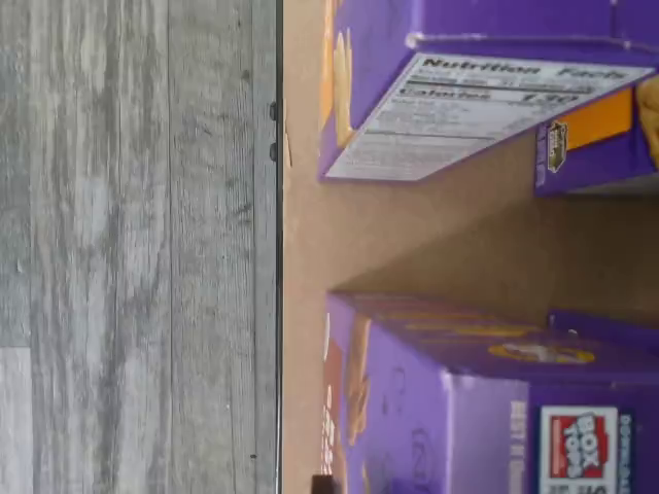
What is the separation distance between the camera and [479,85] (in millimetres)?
117

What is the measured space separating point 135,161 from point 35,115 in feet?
0.19

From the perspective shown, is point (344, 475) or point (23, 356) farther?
point (23, 356)

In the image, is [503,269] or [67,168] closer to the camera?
[503,269]

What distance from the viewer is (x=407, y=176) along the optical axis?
0.26m

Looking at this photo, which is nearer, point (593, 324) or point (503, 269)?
point (593, 324)

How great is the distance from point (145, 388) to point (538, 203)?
0.770 feet

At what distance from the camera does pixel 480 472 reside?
0.10 metres

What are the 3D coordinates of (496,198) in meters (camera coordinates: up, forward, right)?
(0.029, 0.302, 0.077)

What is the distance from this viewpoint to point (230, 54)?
0.35 m

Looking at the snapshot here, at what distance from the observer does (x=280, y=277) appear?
29.8 cm

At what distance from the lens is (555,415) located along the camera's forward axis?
97 mm

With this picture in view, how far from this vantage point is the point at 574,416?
9.8cm

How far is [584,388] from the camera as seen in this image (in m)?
0.10

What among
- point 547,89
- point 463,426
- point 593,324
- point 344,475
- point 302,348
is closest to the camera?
point 463,426

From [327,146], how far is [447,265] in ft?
0.33

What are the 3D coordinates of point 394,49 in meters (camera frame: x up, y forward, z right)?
(0.036, 0.109, 0.010)

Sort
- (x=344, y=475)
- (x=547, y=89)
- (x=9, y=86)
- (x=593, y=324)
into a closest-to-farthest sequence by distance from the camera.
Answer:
(x=547, y=89) → (x=344, y=475) → (x=593, y=324) → (x=9, y=86)

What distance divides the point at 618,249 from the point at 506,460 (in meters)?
0.24

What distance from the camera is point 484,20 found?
9.6 centimetres

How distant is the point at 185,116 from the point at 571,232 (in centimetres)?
21.7

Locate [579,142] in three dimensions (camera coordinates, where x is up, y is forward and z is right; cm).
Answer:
(4.8, 25.8, 9.9)

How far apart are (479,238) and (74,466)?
10.00 inches
